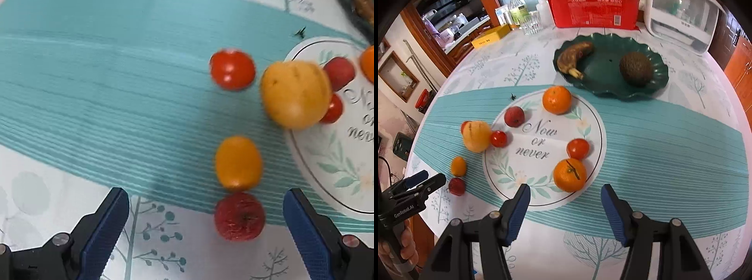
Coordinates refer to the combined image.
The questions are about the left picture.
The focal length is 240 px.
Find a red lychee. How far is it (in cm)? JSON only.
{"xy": [239, 216], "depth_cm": 13.4}
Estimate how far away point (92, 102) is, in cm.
17.9
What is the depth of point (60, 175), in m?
0.156
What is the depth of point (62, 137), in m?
0.166
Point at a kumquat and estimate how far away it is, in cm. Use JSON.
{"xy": [238, 163], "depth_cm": 14.7}
